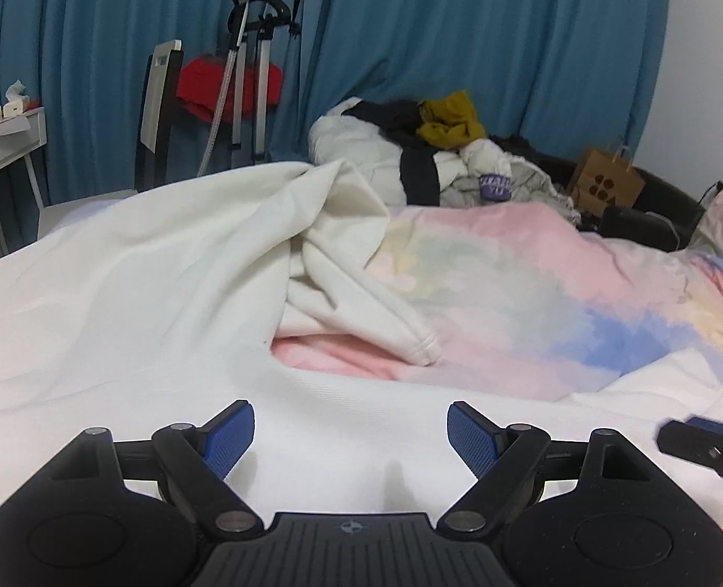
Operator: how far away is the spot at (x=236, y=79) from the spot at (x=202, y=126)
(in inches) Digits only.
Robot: 9.3
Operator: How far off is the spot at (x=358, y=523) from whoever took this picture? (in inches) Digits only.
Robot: 2.3
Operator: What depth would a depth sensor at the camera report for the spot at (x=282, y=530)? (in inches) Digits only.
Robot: 2.2
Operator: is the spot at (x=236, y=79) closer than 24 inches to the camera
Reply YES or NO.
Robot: NO
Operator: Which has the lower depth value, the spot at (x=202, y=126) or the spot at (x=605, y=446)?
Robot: spot at (x=605, y=446)
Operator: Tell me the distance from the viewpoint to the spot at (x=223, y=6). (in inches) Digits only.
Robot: 43.7
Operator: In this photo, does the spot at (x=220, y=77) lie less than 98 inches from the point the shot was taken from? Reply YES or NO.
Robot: YES
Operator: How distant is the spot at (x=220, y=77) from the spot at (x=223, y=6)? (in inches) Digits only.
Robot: 13.0
